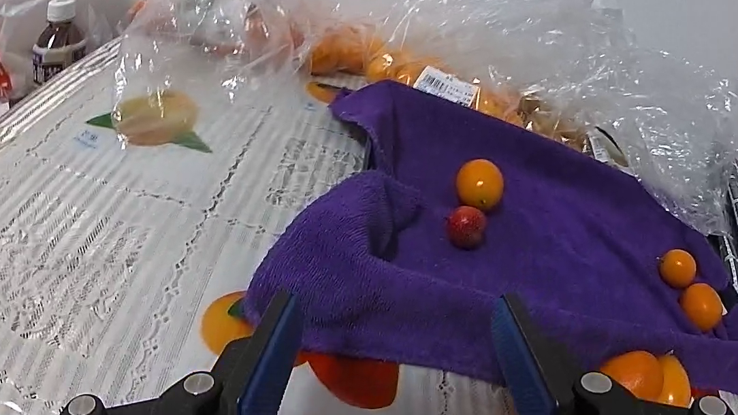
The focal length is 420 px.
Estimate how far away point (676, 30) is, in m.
0.457
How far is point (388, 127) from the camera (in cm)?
27.1
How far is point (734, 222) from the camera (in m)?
0.380
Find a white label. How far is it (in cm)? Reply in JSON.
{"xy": [448, 84], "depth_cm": 39.5}
